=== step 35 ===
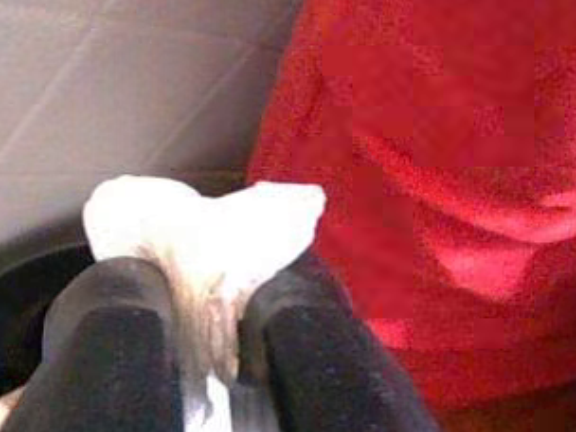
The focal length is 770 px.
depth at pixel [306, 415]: 63 mm.
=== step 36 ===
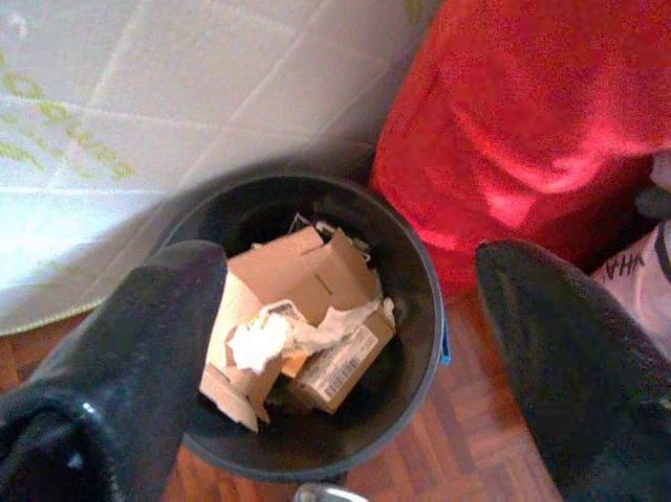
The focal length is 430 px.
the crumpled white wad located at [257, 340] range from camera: 518 mm.
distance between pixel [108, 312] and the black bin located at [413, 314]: 430 mm.
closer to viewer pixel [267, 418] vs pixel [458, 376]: Pixel [267, 418].
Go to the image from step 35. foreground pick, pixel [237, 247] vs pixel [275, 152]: Pixel [237, 247].
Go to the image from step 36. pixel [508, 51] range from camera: 201 mm.
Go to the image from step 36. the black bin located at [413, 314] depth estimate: 471 mm.
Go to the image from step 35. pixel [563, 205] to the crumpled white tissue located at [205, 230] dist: 206 mm.
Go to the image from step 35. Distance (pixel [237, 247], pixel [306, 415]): 30 mm.
